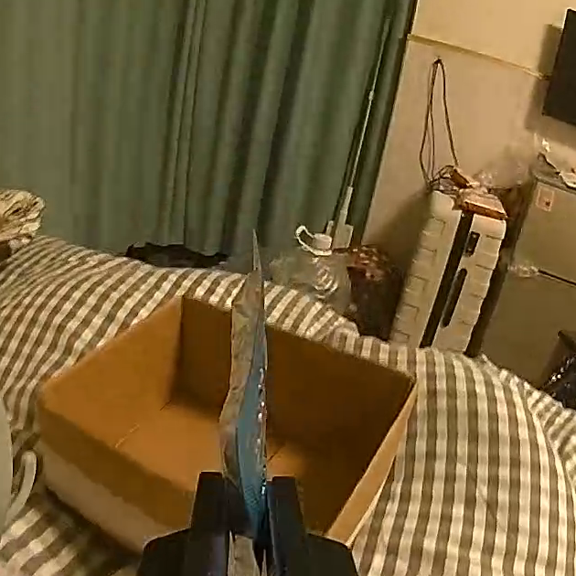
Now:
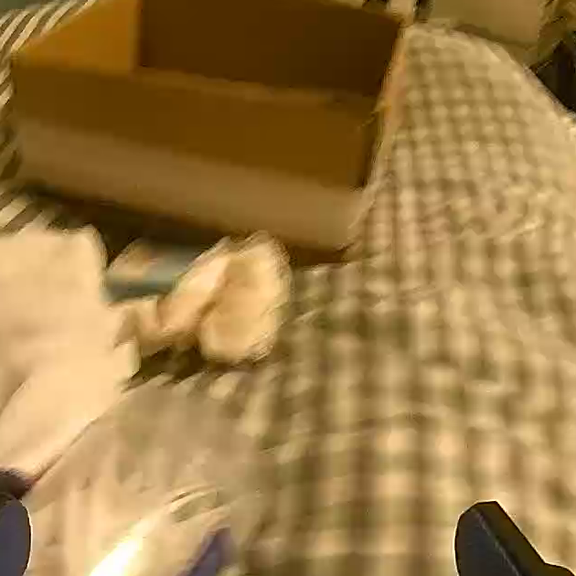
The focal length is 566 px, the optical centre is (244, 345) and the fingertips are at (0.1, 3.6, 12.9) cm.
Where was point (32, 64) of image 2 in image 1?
[53, 408]
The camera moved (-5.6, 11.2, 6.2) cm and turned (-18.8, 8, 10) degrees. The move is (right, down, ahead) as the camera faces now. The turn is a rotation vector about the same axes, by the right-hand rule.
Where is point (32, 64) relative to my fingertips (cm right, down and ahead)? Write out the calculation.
Same point in image 1: (53, 408)
Lens distortion: too large to triangulate
Estimated depth ≈ 26.9 cm
Right of the camera ≈ -11.7 cm
Down from the camera ≈ -15.5 cm
Offset = (right, down, depth) - fingertips = (-11.7, -15.5, 26.9) - (0.1, 3.6, 12.9) = (-11.8, -19.1, 14.0) cm
Between the fingers? no
